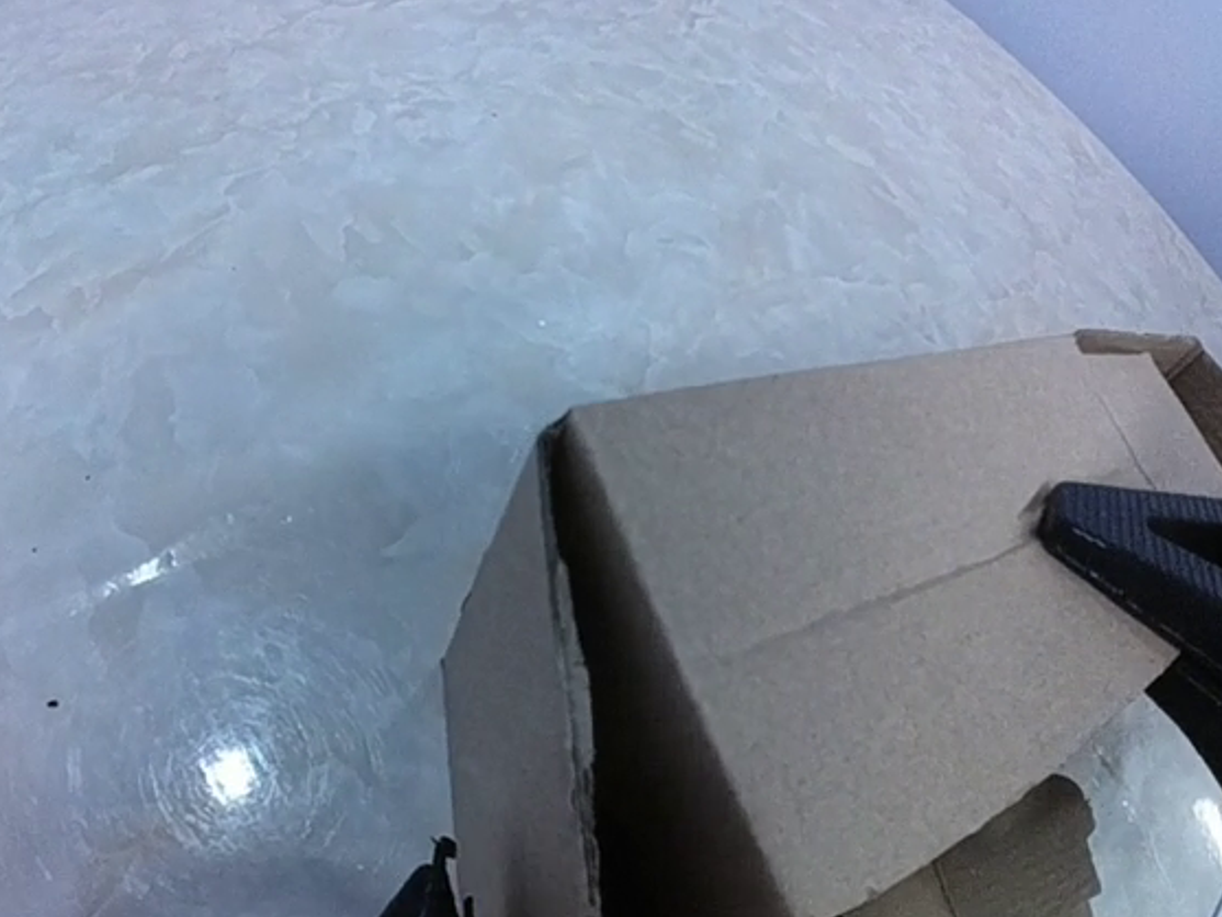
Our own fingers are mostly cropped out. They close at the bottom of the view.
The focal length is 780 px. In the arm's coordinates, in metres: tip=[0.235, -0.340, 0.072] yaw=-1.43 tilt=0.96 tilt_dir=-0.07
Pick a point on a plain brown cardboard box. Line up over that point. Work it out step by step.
Plain brown cardboard box: pixel (828, 650)
Going straight down, the gripper lands at: (604, 893)
Error right in the image ≈ 0.012 m
Error up in the image ≈ 0.022 m
Image right, in the arm's axes = (cos(yaw), sin(yaw)) = (cos(-1.43), sin(-1.43)) = (0.140, -0.990)
Image up, in the arm's axes = (-sin(yaw), cos(yaw)) = (0.990, 0.140)
Move = error right · image right + error up · image up = 0.012 · (0.140, -0.990) + 0.022 · (0.990, 0.140) = (0.023, -0.009) m
New position = tip + move = (0.235, -0.340) + (0.023, -0.009) = (0.258, -0.349) m
Length of the move = √(0.023² + (-0.009)²) = 0.025 m
Lined up before moving (within 0.02 m)? 0.025 ≥ 0.02, so no
